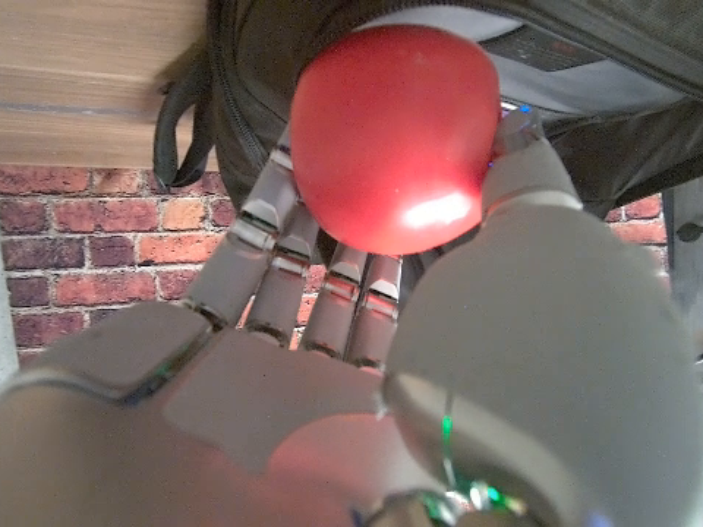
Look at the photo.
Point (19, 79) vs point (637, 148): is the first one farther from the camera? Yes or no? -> yes
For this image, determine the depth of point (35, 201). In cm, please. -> 64.0
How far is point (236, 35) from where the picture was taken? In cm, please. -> 18.6
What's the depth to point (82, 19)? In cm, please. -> 27.6
